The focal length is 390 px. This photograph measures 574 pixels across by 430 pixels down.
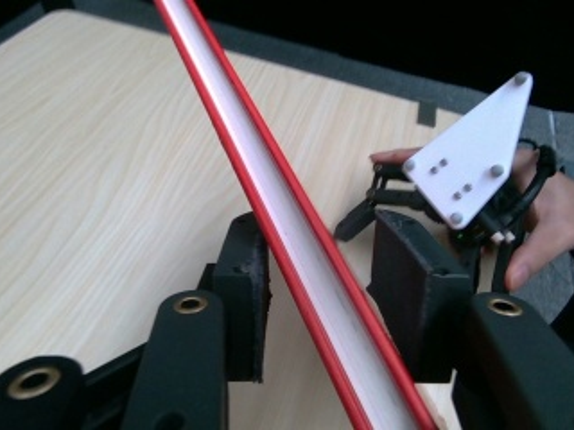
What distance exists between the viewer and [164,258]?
31.6cm

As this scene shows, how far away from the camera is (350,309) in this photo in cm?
7.9

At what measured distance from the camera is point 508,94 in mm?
216

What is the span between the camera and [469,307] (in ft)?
0.228

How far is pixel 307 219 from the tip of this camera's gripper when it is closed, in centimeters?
2.7

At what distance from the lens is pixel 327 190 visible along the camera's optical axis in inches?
14.72

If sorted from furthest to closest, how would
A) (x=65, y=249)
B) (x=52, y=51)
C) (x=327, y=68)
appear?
(x=327, y=68)
(x=52, y=51)
(x=65, y=249)

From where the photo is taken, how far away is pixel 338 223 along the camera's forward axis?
35.2 centimetres

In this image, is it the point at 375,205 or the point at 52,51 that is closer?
the point at 375,205

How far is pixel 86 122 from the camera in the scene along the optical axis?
40.3cm

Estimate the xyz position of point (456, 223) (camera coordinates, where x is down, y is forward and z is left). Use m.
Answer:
(0.005, 0.224, -0.098)

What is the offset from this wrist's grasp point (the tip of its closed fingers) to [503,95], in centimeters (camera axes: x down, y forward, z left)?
(-7.5, 10.4, -11.2)

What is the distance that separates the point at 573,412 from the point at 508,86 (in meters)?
0.215

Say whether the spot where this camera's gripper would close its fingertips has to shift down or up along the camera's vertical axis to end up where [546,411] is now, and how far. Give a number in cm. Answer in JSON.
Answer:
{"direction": "down", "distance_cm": 1.6}

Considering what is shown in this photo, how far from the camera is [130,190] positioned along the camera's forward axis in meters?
0.355

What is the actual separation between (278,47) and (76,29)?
4.022 feet

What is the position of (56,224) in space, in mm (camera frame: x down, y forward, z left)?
(8, 326, 193)

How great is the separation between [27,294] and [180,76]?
293 millimetres

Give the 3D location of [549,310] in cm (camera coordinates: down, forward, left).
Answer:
(26.4, 105.8, -72.3)

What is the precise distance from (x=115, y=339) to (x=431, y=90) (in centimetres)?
154.7

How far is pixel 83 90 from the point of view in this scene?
43.3cm

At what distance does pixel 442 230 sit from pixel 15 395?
35.1 centimetres

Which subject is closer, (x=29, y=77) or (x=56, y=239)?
(x=56, y=239)

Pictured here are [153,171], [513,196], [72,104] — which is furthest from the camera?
[72,104]

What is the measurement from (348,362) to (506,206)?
21.1cm

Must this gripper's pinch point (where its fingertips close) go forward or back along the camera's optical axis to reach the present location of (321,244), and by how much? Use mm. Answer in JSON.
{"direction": "back", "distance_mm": 29}

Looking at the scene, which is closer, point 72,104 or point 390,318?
point 390,318
